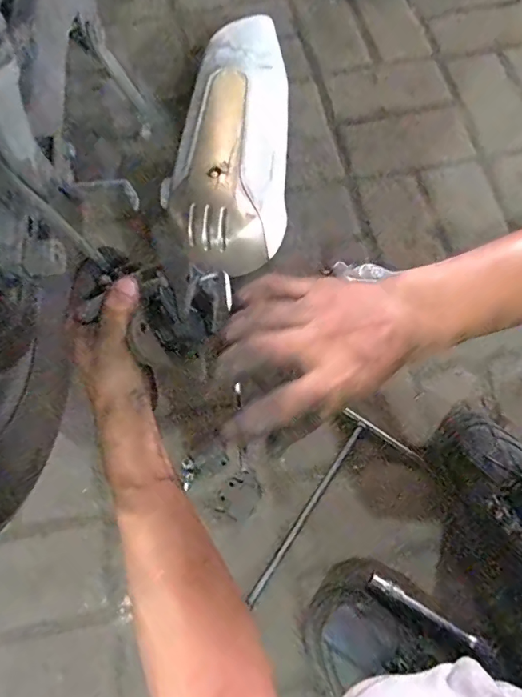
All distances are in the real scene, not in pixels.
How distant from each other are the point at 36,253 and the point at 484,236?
62.5 centimetres

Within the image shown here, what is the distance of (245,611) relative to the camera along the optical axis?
30.0cm

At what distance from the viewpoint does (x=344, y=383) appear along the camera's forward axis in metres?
0.236

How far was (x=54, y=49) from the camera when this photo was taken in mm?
419

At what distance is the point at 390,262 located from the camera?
0.662 meters

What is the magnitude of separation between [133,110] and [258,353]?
2.255 feet

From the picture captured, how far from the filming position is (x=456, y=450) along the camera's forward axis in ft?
1.738

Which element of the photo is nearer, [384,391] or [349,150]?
[384,391]

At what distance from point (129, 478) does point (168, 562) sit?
0.187 ft

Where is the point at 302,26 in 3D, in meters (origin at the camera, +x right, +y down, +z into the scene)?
(0.078, -0.601, 0.837)

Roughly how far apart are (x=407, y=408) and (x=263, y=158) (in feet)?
1.336

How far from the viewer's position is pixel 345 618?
0.481 meters

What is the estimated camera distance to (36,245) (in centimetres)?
34.7

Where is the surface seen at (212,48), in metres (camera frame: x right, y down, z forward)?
(-0.083, -0.510, 0.761)

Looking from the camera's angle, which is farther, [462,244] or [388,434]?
[462,244]

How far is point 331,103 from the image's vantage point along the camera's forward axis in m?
0.770

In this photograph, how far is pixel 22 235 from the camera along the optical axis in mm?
336

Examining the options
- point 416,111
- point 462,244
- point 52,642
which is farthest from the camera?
point 416,111

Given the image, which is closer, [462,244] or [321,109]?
[462,244]

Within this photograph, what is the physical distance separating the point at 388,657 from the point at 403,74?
862 millimetres

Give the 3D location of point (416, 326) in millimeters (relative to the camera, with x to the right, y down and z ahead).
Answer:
(92, -13, 267)

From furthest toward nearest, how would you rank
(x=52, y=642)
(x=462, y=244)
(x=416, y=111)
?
(x=416, y=111) > (x=462, y=244) > (x=52, y=642)

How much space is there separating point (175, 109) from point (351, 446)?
629mm
